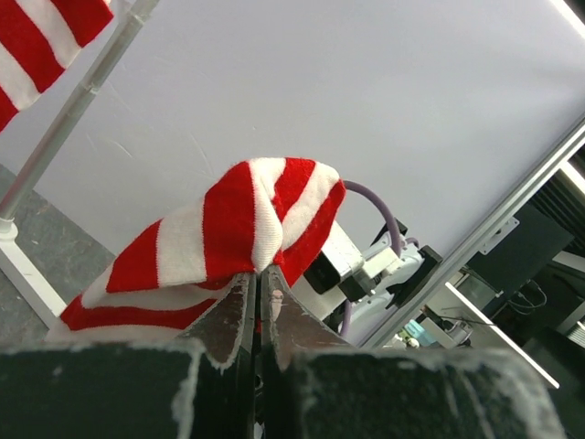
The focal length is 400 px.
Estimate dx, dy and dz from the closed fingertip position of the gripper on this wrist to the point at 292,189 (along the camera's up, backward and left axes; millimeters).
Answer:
(31, -7, -12)

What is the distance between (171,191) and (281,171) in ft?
2.19

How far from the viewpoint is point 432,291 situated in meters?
0.87

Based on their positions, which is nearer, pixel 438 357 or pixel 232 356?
pixel 438 357

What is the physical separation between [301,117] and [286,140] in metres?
0.05

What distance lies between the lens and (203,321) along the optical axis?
8.9 cm

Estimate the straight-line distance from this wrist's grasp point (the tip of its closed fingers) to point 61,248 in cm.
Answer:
60.6

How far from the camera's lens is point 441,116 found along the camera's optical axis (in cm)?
81.7

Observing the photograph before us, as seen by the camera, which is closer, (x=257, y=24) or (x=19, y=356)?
(x=19, y=356)

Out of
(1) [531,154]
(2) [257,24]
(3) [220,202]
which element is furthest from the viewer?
(1) [531,154]

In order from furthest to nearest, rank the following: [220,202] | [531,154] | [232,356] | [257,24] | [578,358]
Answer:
[578,358], [531,154], [257,24], [220,202], [232,356]

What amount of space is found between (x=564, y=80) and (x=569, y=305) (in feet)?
18.45

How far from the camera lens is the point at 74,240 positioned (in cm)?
67.5

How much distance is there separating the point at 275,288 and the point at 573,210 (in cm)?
507.8

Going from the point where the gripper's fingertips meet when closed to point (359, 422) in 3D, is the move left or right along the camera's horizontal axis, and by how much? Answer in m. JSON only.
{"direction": "right", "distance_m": 0.018}

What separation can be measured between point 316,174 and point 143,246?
0.07 meters

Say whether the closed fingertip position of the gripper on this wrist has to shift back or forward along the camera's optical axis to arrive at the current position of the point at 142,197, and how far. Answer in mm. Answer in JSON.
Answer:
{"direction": "forward", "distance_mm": 621}

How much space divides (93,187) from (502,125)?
32.90 inches

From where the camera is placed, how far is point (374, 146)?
812 mm

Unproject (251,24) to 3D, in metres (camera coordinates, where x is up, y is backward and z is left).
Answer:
(0.369, -0.742, 0.078)

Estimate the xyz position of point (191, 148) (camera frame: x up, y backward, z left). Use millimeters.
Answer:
(140, -767, 200)

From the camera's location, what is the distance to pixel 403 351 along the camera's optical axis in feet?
0.11

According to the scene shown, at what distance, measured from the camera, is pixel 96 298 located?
0.14m

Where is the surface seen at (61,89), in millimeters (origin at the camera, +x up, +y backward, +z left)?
(248, -719, 439)

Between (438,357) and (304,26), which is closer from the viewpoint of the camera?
(438,357)

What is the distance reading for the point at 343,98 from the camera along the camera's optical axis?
2.581ft

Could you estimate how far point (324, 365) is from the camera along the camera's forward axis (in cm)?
3.2
